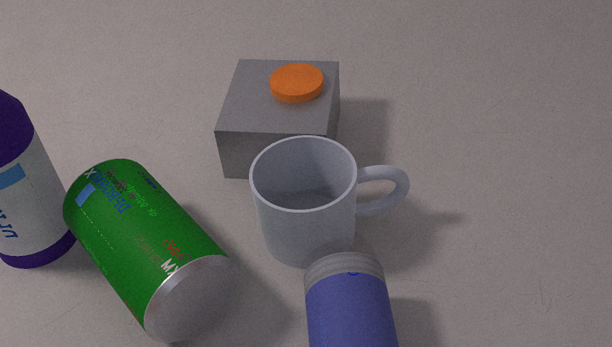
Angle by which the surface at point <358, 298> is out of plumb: 79 deg
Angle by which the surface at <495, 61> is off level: 0 deg
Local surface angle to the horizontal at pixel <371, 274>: 38 deg
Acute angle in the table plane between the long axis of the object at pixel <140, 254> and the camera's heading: 36 deg
